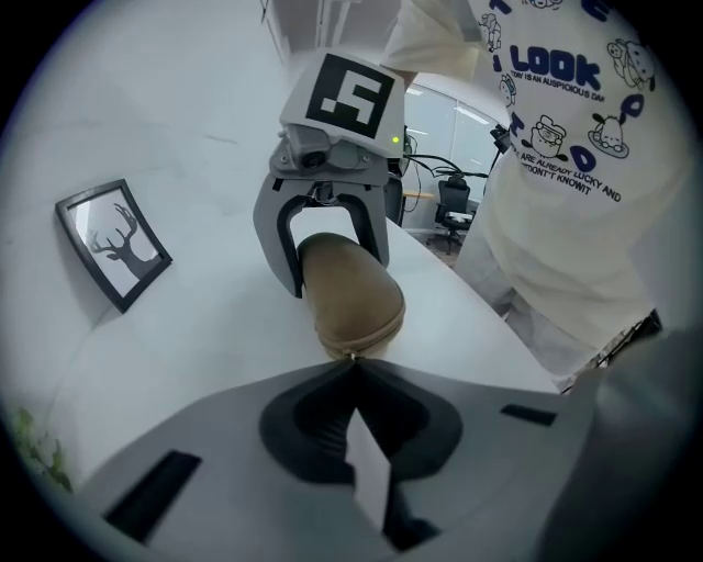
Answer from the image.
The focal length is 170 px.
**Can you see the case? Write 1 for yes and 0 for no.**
1

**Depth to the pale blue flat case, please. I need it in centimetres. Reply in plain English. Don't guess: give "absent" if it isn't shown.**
absent

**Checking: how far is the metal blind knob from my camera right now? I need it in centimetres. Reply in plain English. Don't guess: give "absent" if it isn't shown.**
absent

